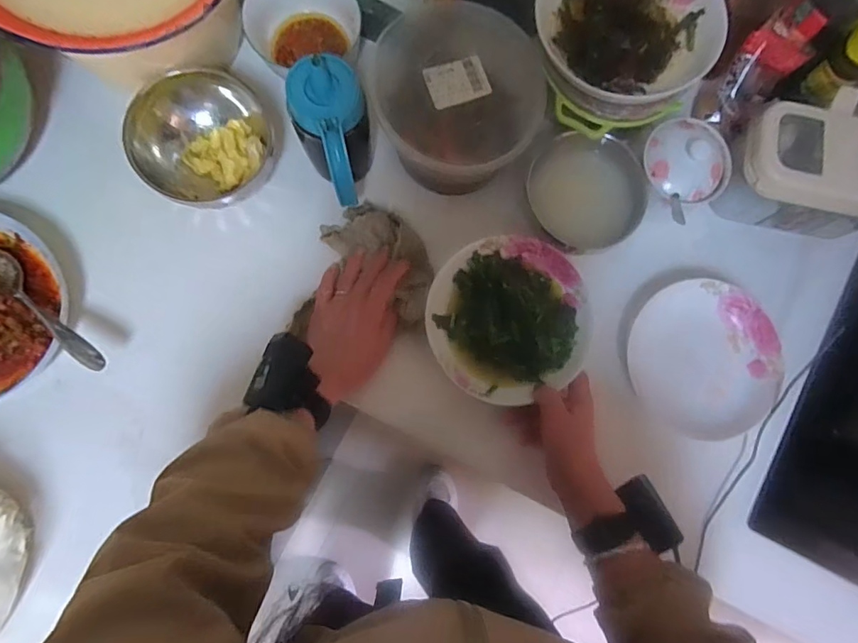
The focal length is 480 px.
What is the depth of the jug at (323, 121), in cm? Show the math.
Endpoints: (308, 55), (357, 204)
Actual size ≈ 15.6 cm
Size in pixels = √((357 − 308)² + (204 − 55)²) = 157 px
Depth = focal length × actual size ÷ size in pixels = 480 × 15.6 ÷ 157 = 47.7 cm
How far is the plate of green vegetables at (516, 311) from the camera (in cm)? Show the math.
Endpoints: (506, 235), (506, 407)
Actual size ≈ 18.5 cm
Size in pixels = 407 − 235 = 172 px
Depth = focal length × actual size ÷ size in pixels = 480 × 18.5 ÷ 172 = 51.6 cm
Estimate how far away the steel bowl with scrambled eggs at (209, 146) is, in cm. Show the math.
Endpoints: (121, 137), (276, 137)
Actual size ≈ 15.8 cm
Size in pixels = 276 − 121 = 155 px
Depth = focal length × actual size ÷ size in pixels = 480 × 15.8 ÷ 155 = 48.9 cm
